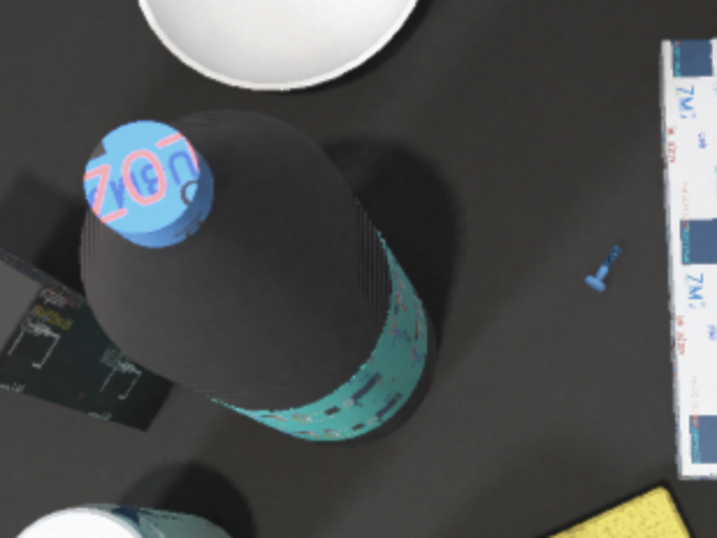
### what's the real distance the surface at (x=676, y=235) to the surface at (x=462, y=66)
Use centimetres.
14.1

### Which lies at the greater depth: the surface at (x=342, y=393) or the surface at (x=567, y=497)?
surface at (x=567, y=497)

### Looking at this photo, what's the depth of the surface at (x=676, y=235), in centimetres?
62.7

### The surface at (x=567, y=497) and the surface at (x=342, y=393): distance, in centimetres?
16.8

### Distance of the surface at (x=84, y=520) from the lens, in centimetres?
54.0

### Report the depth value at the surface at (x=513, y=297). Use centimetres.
67.1

